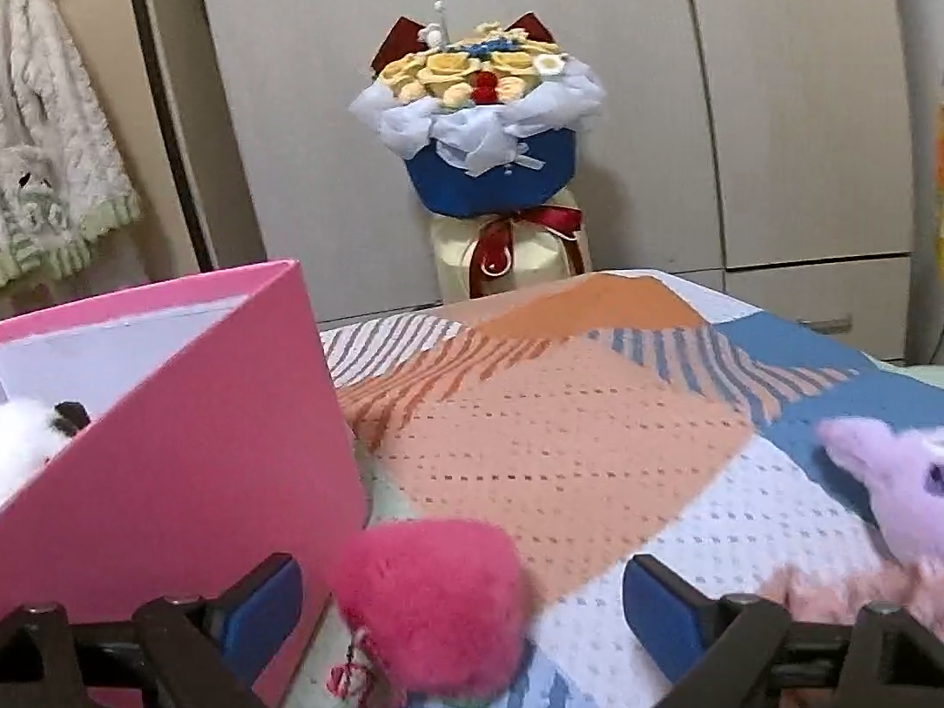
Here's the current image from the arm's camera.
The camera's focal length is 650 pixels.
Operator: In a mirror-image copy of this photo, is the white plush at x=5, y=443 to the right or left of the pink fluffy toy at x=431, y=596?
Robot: Right.
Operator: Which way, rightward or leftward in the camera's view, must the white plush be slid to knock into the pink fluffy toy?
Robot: Rightward.
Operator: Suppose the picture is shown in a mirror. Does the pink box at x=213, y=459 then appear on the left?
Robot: No.
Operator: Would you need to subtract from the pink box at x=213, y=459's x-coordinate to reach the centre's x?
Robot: No.
